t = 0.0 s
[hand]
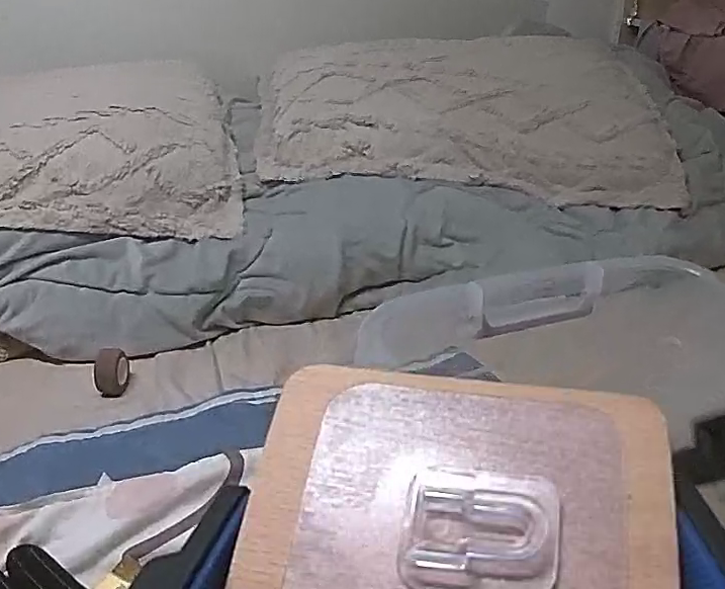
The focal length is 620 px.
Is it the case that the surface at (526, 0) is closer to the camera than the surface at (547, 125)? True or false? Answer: false
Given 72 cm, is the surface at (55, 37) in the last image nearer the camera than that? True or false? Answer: false
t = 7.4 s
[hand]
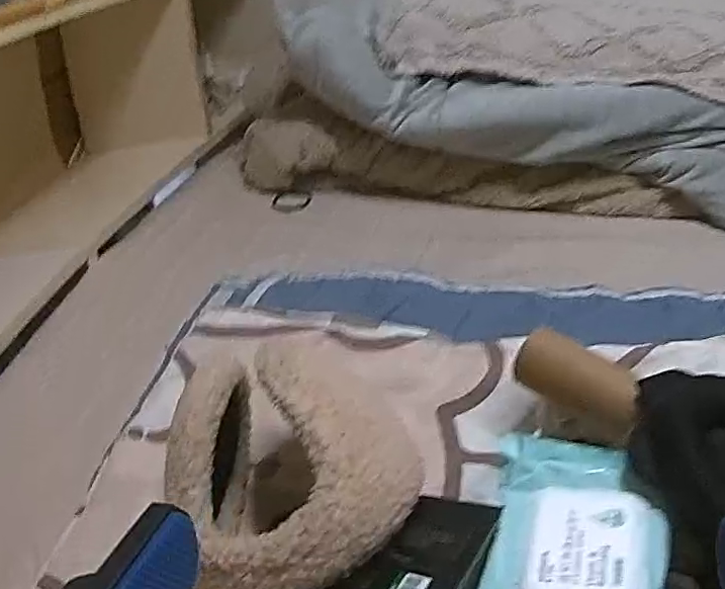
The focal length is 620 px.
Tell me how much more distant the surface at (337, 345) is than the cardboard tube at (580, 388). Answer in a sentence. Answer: The depth of the surface at (337, 345) minus the depth of the cardboard tube at (580, 388) comes out to 13.4 cm.
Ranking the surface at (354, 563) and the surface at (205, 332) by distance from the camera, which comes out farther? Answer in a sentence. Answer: Checking the surface at (354, 563) against the surface at (205, 332), the farther from the camera turns out to be the surface at (205, 332).
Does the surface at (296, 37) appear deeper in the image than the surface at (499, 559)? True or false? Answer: true
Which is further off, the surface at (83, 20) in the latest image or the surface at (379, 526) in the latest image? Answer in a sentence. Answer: Comparing the surface at (379, 526) in the latest image and the surface at (83, 20) in the latest image, the more distant object is the surface at (83, 20) in the latest image.
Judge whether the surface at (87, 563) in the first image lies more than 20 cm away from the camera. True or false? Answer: true
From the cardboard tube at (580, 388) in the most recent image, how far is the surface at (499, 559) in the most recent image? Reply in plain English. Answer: Straight-line distance, the cardboard tube at (580, 388) in the most recent image to the surface at (499, 559) in the most recent image: 12.5 cm.
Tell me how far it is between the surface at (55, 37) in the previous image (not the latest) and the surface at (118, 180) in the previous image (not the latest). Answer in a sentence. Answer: The direct distance between the surface at (55, 37) in the previous image (not the latest) and the surface at (118, 180) in the previous image (not the latest) works out to 48.5 cm.
